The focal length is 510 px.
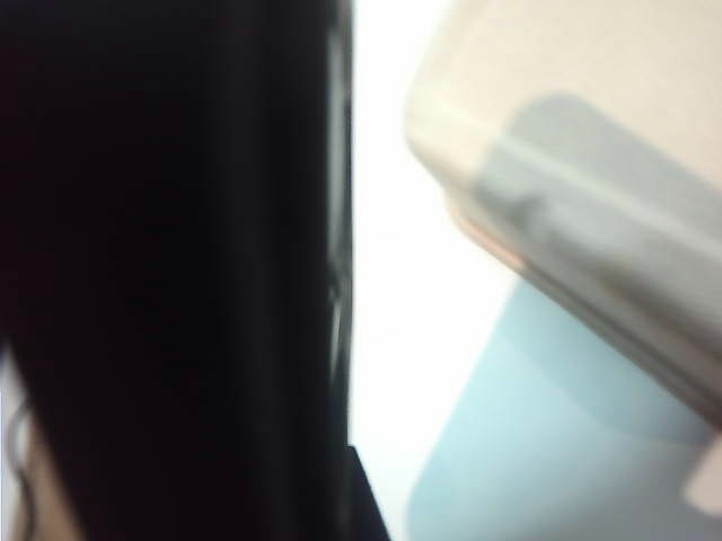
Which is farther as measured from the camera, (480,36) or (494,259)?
(494,259)

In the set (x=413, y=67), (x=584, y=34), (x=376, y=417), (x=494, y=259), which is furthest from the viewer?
(x=413, y=67)

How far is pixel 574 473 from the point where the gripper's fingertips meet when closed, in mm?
96

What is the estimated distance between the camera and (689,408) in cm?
13.7

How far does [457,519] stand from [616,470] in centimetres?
6.0

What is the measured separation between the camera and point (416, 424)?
7.99 inches

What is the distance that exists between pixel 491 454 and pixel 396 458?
0.045 m

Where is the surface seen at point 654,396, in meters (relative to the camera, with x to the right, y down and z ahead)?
(0.080, 0.036, 0.144)

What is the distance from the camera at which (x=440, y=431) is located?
0.194 m

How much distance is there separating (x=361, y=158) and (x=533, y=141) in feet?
0.491

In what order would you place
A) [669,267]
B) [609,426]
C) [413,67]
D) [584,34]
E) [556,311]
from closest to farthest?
[669,267]
[584,34]
[609,426]
[556,311]
[413,67]

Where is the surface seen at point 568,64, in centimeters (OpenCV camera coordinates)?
(5.1, -5.2, 13.0)

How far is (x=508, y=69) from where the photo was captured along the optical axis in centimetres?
14.4

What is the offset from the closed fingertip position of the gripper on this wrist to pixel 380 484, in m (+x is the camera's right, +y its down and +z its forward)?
(0.014, 0.050, 0.113)

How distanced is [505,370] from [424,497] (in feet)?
0.190

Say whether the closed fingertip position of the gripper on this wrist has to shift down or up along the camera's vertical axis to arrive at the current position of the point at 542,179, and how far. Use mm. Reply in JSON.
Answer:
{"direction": "up", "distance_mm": 59}

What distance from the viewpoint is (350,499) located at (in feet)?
0.270

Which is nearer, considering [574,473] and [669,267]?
[669,267]

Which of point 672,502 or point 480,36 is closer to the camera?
point 672,502

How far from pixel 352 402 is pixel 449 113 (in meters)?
0.136

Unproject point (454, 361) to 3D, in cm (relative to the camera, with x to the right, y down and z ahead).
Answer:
(3.3, 3.5, 19.7)

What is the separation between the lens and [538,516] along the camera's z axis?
0.524 feet

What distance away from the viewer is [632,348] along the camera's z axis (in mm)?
150

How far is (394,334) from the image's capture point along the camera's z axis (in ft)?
0.733

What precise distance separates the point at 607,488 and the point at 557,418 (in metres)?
0.023

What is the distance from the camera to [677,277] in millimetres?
104
